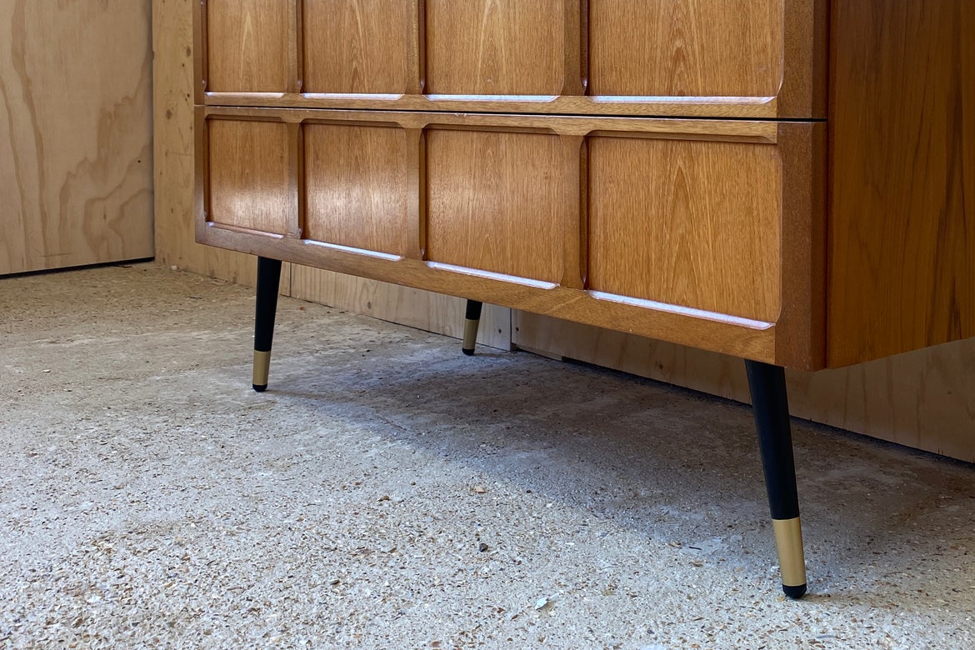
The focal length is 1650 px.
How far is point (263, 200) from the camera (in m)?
2.156
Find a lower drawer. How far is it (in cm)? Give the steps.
Position in the image: (543, 212)
Edges: (201, 169), (822, 251)
Size in pixels = √((822 - 201)² + (251 - 169)²) = 626 px
Actual size ≈ 63.8 cm
Distance = focal length · actual size / size in pixels = 1650 · 63.8 / 626 = 168.2 cm
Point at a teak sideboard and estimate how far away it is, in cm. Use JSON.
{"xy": [684, 91], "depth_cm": 154.1}
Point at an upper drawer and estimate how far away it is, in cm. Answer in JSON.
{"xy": [543, 5], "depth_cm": 168.1}
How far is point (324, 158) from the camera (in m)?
2.029
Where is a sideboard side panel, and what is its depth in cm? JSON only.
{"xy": [963, 92], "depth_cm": 156.9}
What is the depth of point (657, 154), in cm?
157.3
